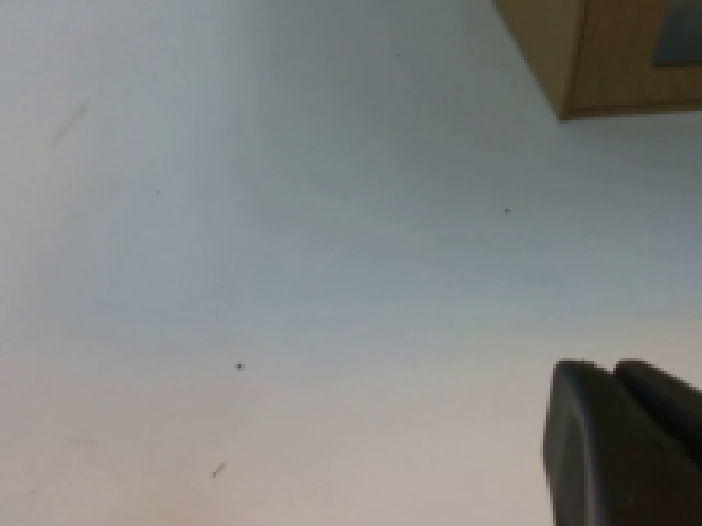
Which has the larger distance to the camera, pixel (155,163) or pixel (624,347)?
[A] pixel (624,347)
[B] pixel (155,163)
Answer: B
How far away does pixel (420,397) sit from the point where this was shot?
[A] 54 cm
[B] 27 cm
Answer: B
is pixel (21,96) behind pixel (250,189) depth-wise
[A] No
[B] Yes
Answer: B
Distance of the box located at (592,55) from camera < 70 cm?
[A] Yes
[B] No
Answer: A
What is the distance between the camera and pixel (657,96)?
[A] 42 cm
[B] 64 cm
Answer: A
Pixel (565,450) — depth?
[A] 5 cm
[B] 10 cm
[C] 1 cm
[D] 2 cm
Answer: B
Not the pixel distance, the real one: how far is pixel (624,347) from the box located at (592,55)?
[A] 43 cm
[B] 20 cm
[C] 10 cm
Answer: B
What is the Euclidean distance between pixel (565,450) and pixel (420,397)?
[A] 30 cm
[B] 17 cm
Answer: B
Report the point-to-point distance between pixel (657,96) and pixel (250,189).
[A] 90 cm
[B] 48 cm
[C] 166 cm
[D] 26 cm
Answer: D
